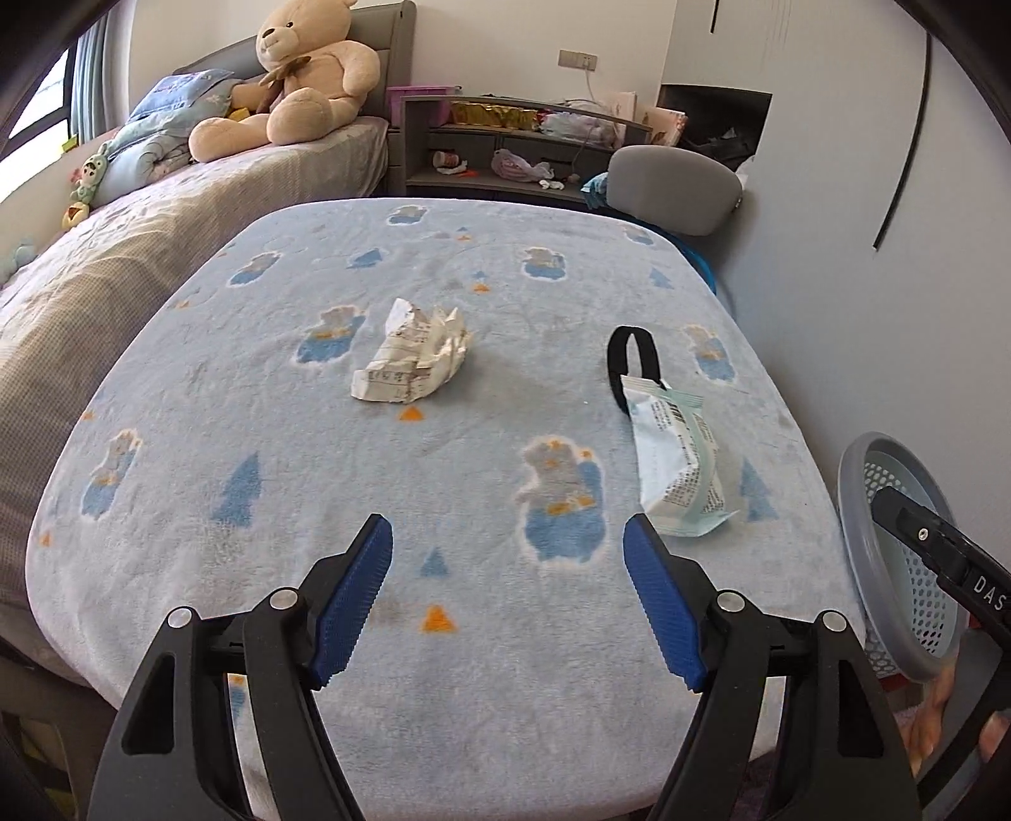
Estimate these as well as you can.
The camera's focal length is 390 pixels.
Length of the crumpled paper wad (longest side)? 3.0 in.
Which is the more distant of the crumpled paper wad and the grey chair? The grey chair.
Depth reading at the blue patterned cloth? 7.8 in.
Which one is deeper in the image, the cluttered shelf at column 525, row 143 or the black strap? The cluttered shelf.
